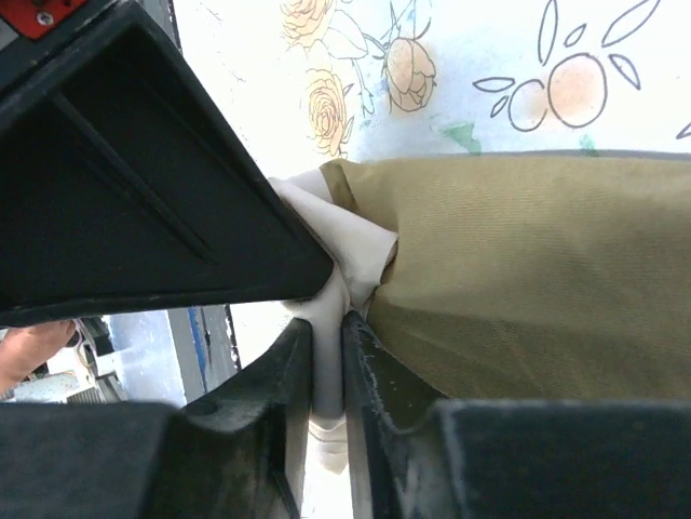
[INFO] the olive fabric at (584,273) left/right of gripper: right
